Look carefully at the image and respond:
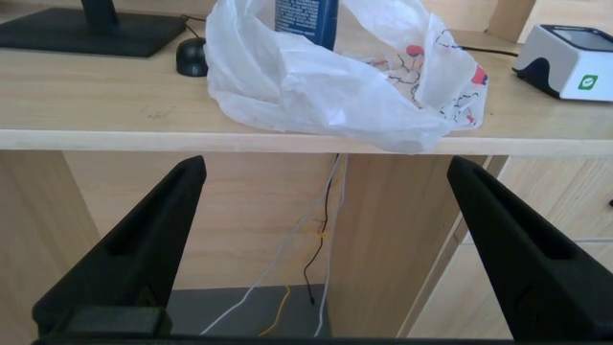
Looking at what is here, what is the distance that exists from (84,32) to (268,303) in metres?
0.970

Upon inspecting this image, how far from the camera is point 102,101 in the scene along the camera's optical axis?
30.7 centimetres

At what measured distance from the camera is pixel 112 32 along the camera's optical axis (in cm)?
46.2

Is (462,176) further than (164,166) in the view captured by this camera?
No

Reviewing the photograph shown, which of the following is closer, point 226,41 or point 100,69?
point 226,41

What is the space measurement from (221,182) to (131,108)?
1.955 feet

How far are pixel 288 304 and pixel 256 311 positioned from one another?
11.8cm

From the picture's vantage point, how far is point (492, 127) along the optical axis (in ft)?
1.020

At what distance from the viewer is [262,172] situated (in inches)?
34.22

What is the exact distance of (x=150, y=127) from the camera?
271 mm

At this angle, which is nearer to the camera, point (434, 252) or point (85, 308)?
point (85, 308)

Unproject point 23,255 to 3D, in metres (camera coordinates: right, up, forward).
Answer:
(-0.617, -0.171, 0.696)

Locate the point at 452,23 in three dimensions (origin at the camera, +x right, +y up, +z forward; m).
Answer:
(0.348, 0.357, 0.712)

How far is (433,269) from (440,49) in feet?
0.974

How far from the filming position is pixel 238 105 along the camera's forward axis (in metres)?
0.281

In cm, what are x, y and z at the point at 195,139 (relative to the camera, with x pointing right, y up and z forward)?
(-9.1, 3.3, 26.9)

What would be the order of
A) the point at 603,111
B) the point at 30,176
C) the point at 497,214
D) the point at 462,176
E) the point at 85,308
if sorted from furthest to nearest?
the point at 30,176
the point at 603,111
the point at 462,176
the point at 497,214
the point at 85,308

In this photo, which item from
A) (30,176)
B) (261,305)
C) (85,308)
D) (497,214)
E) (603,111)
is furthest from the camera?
(261,305)

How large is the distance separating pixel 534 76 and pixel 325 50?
1.294 ft

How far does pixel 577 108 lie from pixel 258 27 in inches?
15.47

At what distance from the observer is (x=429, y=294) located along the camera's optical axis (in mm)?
464

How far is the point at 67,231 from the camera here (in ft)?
2.702

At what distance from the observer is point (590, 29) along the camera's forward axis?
441mm
